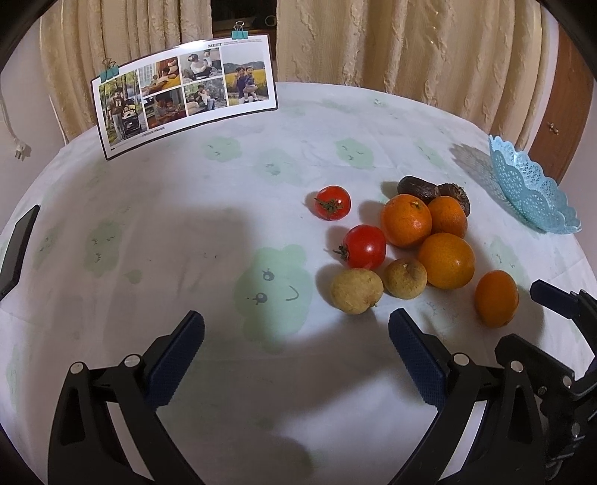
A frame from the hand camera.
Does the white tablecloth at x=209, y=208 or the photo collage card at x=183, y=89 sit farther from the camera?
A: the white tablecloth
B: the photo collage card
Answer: B
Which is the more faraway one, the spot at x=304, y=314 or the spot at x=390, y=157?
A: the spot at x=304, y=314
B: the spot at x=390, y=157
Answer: B
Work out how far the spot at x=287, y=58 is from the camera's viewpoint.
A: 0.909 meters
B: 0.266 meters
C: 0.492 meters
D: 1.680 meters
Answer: C
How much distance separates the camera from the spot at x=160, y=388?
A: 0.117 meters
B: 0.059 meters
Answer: B
